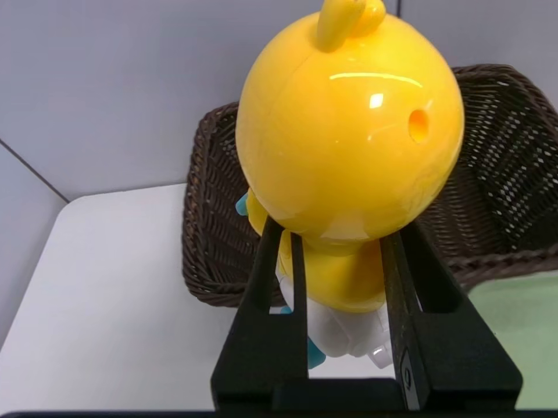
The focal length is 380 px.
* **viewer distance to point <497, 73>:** 31 cm
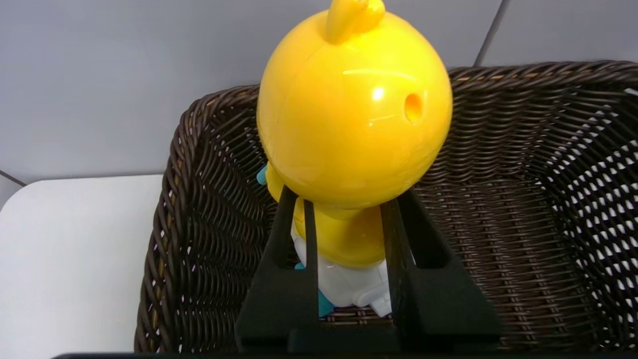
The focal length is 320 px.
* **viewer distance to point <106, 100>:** 22 cm
